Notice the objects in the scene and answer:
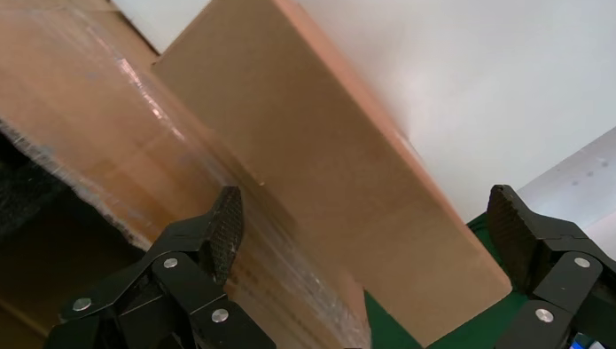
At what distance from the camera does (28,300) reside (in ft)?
1.425

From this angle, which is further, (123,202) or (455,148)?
(455,148)

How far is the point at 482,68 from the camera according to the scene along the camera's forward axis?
38.8 cm

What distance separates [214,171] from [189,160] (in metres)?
0.028

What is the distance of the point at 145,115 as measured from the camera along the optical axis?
0.988 feet

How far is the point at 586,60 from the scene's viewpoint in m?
0.384

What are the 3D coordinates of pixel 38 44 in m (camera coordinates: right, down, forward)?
(-0.168, -0.081, 0.251)

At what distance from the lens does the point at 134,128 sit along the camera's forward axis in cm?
27.8

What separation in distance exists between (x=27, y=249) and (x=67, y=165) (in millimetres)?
313

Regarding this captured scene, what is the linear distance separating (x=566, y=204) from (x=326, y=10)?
2.547ft

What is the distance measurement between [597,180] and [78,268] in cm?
98.4

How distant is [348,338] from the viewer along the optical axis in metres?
0.364

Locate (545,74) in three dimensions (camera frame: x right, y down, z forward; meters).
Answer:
(0.252, -0.106, 0.390)

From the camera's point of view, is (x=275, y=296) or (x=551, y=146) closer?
(x=275, y=296)

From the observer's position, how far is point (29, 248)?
0.449 m

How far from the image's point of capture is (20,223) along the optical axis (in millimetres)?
400

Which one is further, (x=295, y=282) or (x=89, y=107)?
(x=295, y=282)
